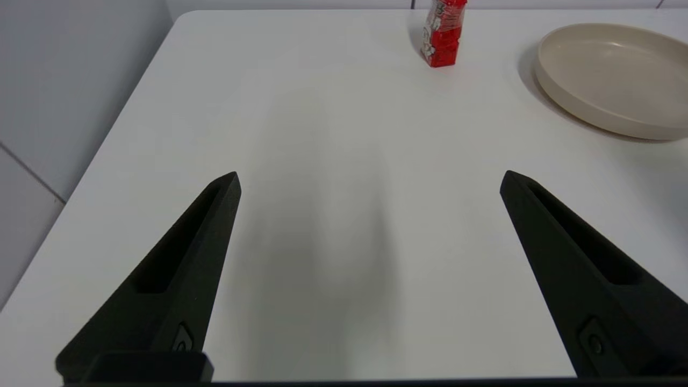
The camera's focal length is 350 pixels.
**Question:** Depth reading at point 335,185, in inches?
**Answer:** 13.2 inches

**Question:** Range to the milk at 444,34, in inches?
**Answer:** 16.7 inches

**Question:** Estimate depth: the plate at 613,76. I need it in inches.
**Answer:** 17.6 inches

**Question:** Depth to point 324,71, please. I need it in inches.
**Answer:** 17.9 inches

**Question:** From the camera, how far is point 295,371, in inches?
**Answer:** 9.2 inches

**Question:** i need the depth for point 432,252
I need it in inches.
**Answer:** 11.4 inches

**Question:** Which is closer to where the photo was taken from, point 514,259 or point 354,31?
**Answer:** Point 514,259

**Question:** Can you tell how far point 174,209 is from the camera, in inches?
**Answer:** 12.5 inches

